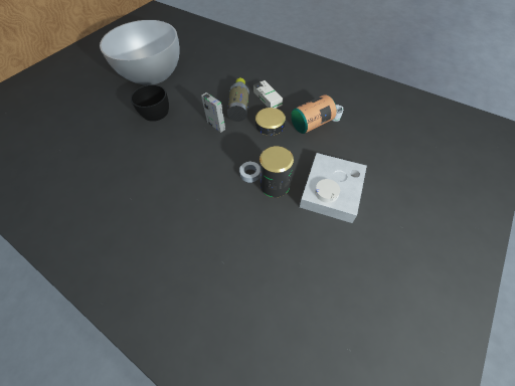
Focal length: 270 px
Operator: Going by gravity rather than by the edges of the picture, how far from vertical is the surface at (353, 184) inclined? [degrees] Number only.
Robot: 90
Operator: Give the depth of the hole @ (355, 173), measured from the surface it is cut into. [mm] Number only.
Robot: 21
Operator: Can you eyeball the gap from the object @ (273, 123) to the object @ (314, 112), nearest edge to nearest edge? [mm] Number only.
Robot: 16
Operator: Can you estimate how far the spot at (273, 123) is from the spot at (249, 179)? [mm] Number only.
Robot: 188
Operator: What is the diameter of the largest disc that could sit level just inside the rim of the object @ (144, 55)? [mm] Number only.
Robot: 228
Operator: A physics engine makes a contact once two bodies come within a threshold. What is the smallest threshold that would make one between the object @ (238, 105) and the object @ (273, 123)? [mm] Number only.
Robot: 27
